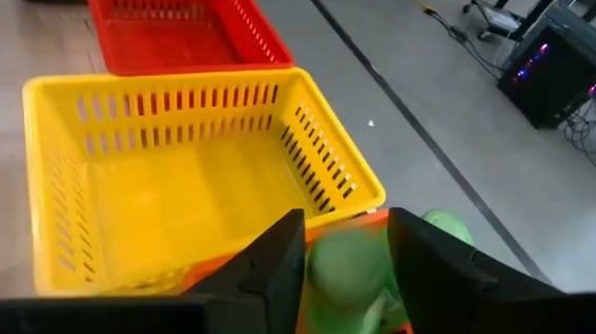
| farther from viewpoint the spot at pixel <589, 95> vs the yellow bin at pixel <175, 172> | spot at pixel <589, 95> |
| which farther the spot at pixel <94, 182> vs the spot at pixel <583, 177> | spot at pixel <583, 177> |
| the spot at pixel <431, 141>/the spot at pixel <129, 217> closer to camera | spot at pixel <129, 217> |
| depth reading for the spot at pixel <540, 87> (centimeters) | 222.0 |
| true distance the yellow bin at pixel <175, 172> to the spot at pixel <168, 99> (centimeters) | 4.6 |
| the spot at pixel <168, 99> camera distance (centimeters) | 20.6 |
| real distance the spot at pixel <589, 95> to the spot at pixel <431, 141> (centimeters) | 118.1 |
